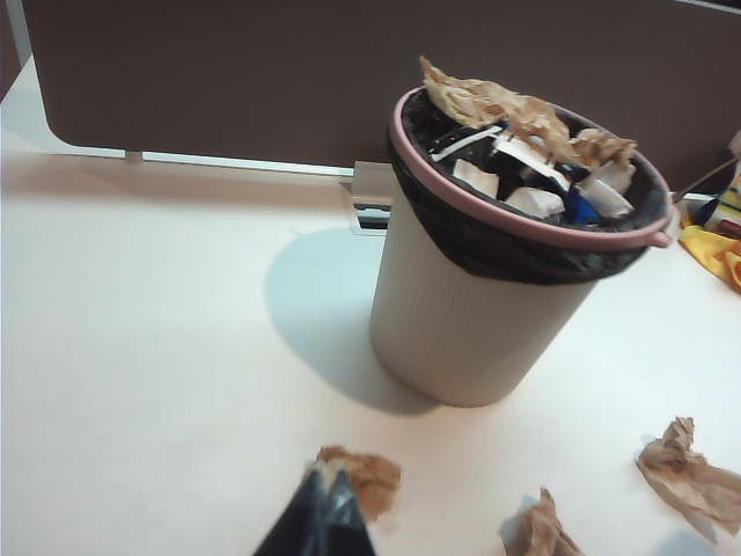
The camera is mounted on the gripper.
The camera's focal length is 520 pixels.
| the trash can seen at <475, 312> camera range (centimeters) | 45.9 |
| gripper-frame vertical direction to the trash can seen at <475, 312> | down |
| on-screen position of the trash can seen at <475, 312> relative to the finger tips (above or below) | above |
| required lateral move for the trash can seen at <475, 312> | right |
